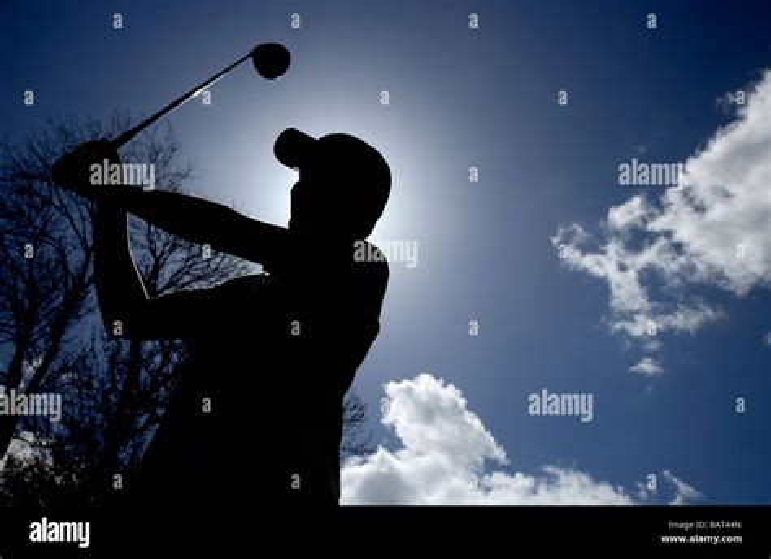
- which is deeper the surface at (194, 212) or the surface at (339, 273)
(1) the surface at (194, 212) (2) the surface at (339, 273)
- 2
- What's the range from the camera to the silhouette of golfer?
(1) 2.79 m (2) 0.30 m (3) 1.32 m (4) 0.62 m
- 3
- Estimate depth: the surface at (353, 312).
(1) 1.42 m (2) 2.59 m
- 1
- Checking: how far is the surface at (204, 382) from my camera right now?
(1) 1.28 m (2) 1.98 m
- 1
